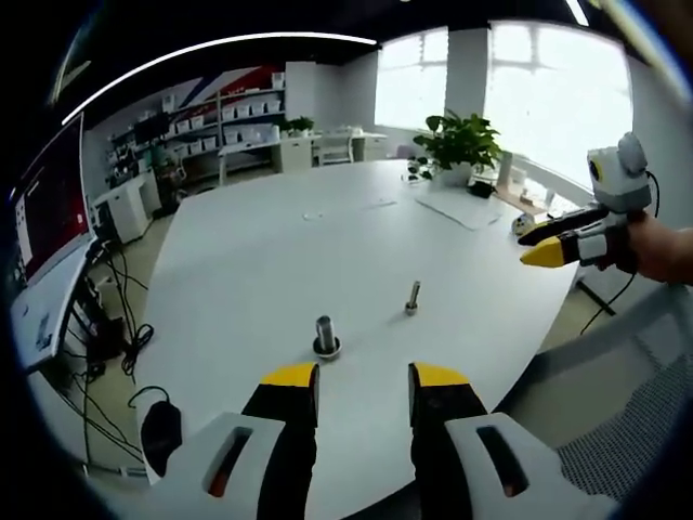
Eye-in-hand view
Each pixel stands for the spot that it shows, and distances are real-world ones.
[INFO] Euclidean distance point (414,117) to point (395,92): 0.73 m
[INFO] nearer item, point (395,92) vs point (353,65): Point (395,92)
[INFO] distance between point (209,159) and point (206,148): 0.28 m
